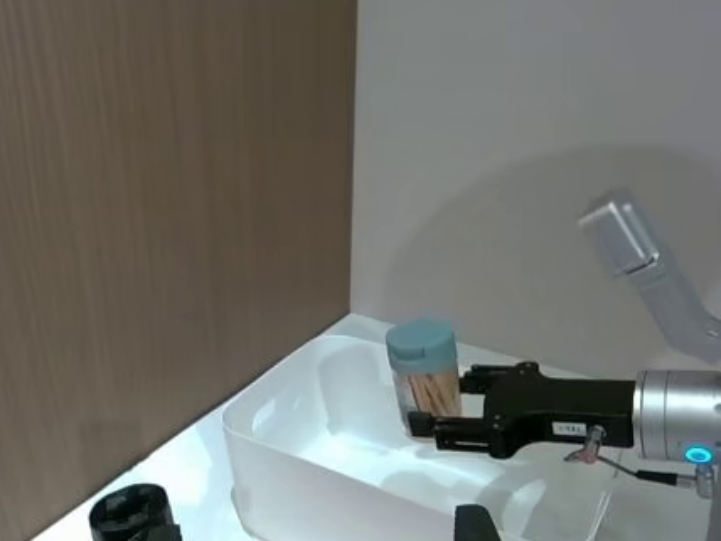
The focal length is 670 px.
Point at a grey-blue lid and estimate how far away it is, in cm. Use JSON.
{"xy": [421, 346], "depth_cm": 46.9}
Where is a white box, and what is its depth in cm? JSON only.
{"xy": [336, 487], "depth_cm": 48.9}
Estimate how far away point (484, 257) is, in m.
0.833
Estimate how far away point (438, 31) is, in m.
0.761
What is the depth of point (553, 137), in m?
0.732
